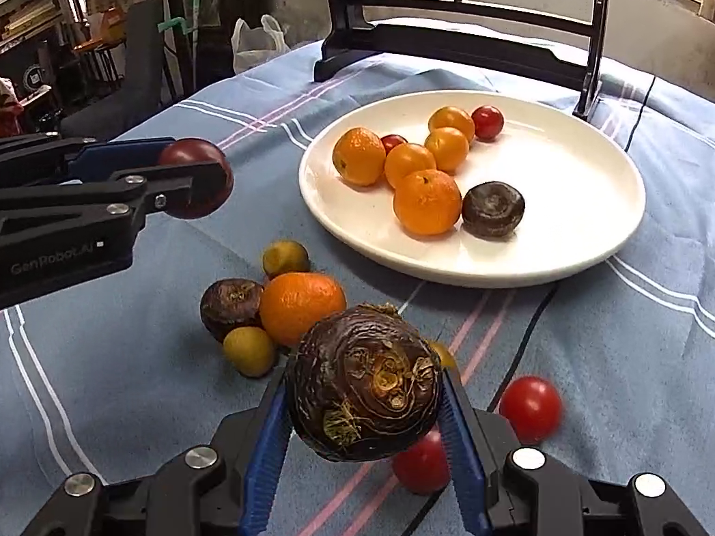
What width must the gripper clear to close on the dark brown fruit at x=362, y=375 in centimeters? 4.1 centimetres
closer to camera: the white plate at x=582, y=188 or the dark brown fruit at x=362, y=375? The dark brown fruit
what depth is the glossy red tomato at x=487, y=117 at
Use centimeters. 34.3 centimetres
